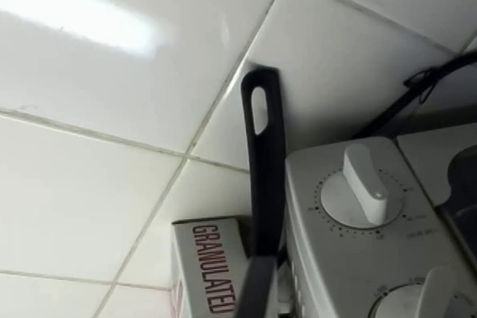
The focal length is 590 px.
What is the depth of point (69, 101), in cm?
27.2
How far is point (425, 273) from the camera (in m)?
0.261
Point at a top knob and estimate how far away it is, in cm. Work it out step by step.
Pixel: (361, 200)
Edges: (328, 213), (381, 173)
Size in the image = sqrt((381 - 328)^2 + (213 - 173)^2) = 66 px
Actual size: about 3.1 cm
Distance from the camera = focal length * actual size / size in the image = 590 * 3.1 / 66 = 27.7 cm
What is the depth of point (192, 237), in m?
0.343
